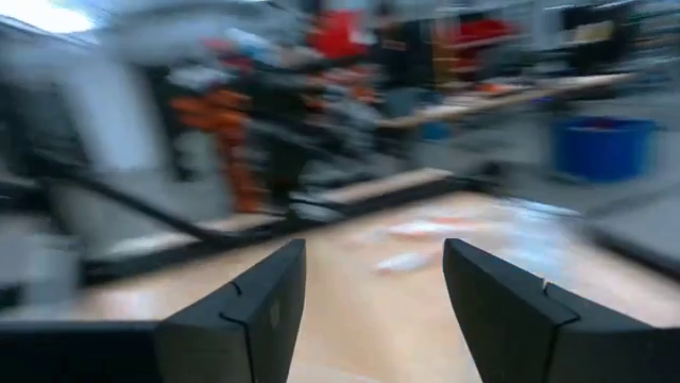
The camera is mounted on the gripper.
Check: point (333,59) nearer than 400 centimetres to camera?
yes
Point (245,87) — depth? Answer in cm. Leave out the unit.
49.1
Can you tell if point (478,254) is more than 4 centimetres away from the camera?
yes
Tell me which of point (480,44) and point (19,301) sits nearer to the lens.
point (19,301)
Could you estimate how far point (402,73) is from the camera? Answer in cm. Leave out the unit.
216.5
What distance separates point (176,302) from the camera? Answer in cm. Leave out the unit.
49.4
